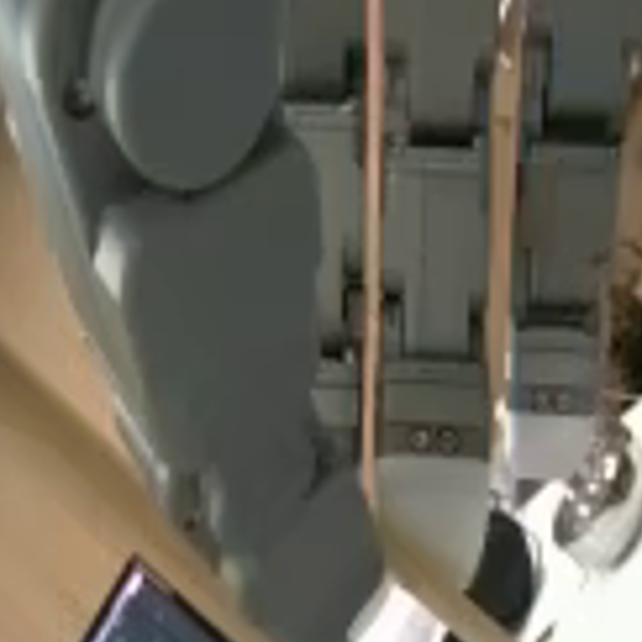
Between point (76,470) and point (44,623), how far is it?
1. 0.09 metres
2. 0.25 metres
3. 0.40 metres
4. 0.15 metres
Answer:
3. 0.40 metres
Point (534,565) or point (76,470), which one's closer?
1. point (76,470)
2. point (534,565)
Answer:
2. point (534,565)
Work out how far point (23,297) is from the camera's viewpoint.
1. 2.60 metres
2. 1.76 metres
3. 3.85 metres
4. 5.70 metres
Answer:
1. 2.60 metres
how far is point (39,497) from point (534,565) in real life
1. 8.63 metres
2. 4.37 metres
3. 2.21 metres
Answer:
3. 2.21 metres
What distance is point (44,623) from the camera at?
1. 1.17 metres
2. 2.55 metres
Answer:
2. 2.55 metres
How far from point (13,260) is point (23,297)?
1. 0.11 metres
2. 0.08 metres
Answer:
1. 0.11 metres
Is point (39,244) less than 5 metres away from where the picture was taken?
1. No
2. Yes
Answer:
2. Yes
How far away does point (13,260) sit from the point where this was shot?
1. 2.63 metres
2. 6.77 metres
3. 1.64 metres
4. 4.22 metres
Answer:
1. 2.63 metres
